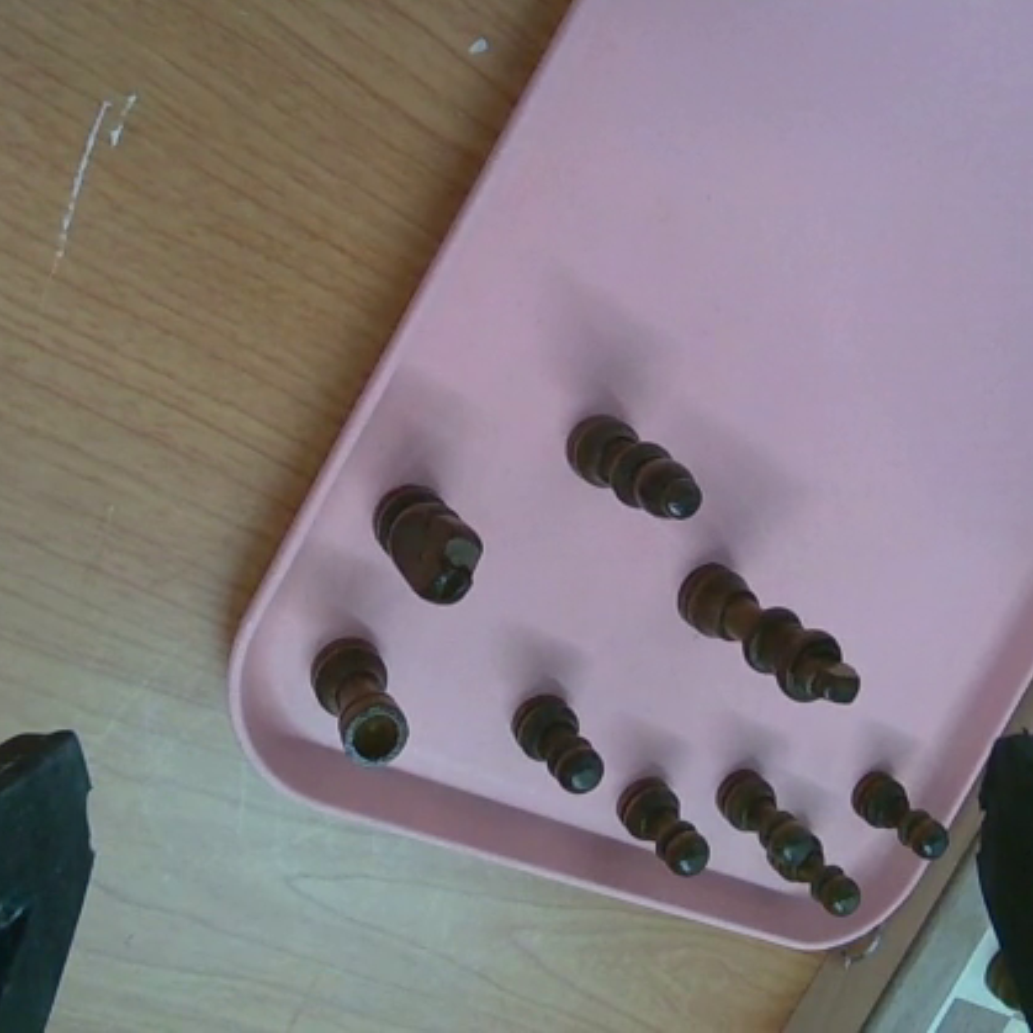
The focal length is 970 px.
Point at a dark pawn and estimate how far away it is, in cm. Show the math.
Location: (605, 452)
Opposite edges: (618, 497), (650, 444)
Size in pixels = sqrt((650 - 618)^2 + (497 - 444)^2) = 62 px
Actual size: about 1.4 cm
Distance from the camera = focal length * actual size / size in pixels = 970 * 1.4 / 62 = 21.9 cm
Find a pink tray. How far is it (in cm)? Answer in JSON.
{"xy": [891, 181], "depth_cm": 24.5}
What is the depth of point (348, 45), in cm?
19.3
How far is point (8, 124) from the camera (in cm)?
17.5
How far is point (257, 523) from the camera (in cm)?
20.7
